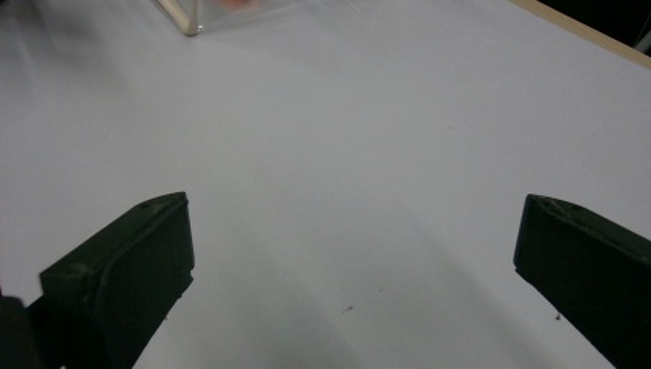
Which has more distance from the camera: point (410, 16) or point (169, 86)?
Point (410, 16).
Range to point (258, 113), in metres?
0.228 meters.
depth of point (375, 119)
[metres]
0.237 meters.
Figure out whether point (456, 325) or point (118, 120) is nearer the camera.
Point (456, 325).
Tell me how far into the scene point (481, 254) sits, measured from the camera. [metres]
0.180 meters.
